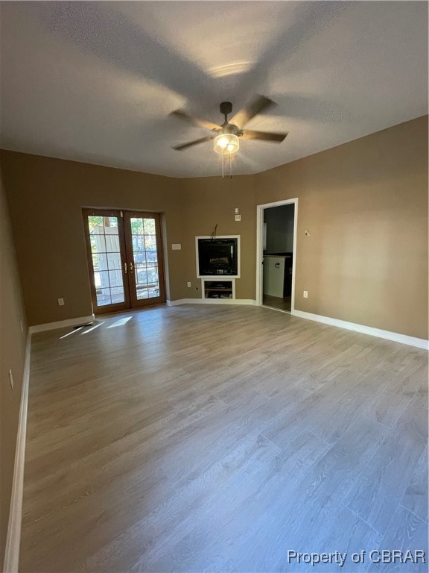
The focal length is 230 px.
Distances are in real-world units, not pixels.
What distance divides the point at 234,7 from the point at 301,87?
100 cm

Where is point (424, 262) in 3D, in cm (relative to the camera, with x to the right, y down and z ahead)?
(263, -29, 286)

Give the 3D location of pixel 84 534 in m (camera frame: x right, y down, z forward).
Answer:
(-0.64, 1.21, 1.12)

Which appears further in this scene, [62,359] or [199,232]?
[199,232]

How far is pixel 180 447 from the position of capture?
5.24 feet

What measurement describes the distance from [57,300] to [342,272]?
4780 millimetres

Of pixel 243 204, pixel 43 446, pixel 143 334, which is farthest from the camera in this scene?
pixel 243 204

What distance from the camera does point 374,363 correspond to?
2629mm

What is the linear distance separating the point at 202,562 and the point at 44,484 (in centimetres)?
102

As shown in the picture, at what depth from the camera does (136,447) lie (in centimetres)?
160

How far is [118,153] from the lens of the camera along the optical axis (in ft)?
11.6

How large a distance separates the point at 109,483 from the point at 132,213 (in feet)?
14.4

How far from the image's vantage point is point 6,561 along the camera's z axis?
0.97 m

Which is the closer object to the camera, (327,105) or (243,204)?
(327,105)

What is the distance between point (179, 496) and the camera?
50.8 inches

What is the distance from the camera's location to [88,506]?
1238 millimetres

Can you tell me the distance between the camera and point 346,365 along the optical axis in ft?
8.49

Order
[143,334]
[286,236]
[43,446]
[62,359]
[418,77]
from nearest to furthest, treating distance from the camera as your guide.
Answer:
1. [43,446]
2. [418,77]
3. [62,359]
4. [143,334]
5. [286,236]

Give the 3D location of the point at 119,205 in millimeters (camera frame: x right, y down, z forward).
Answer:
(-1810, -1540, 4359)

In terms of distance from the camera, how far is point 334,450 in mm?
1554

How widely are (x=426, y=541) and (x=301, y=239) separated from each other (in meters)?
3.78

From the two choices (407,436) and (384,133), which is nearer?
(407,436)

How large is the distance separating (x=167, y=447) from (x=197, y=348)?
151 cm
